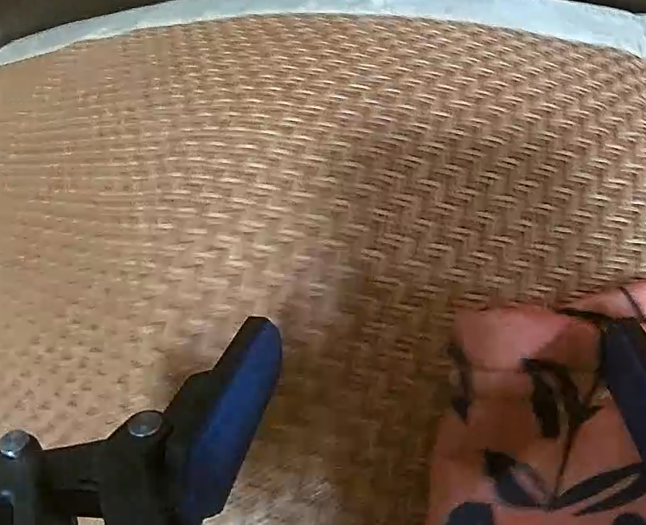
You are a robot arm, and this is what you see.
woven straw mat visible = yep
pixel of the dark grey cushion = no dark grey cushion in this image
